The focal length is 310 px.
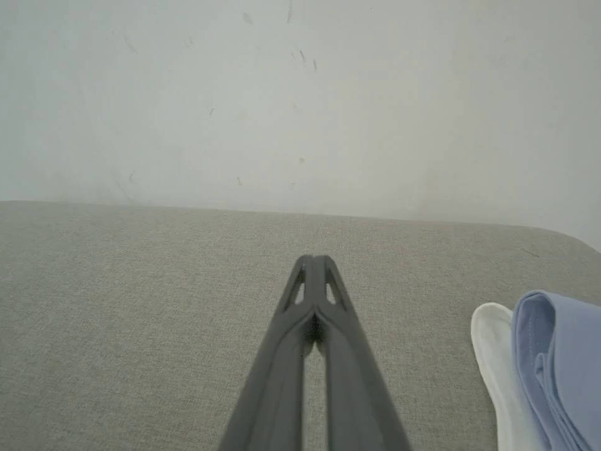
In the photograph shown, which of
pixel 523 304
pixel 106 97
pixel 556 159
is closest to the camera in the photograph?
pixel 523 304

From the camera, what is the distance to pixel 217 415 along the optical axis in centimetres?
21.3

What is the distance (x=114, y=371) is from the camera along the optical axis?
0.242 metres

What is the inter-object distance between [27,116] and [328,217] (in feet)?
2.140

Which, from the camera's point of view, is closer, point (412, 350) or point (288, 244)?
point (412, 350)

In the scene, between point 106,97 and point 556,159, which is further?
point 106,97

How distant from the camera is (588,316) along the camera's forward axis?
0.204m

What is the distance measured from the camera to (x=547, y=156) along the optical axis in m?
0.480

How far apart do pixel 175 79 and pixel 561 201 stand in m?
0.704

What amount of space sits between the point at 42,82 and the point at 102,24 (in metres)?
0.189

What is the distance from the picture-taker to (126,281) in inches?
13.01

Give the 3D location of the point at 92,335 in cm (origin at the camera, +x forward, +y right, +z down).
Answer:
(27.1, -17.8, 9.4)

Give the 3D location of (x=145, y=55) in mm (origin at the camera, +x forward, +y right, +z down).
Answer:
(517, -256, -281)

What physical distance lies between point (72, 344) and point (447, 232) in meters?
0.433

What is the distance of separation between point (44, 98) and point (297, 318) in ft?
2.518

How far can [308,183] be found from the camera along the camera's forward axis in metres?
0.593

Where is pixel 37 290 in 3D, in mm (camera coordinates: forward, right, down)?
(322, -267, 66)

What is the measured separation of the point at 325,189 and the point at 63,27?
0.520 metres

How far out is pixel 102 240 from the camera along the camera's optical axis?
406 mm

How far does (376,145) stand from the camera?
0.527m

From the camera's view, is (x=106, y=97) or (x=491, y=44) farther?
(x=106, y=97)

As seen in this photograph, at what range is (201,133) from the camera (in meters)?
0.580

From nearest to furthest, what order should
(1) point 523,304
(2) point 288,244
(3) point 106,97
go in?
(1) point 523,304 < (2) point 288,244 < (3) point 106,97
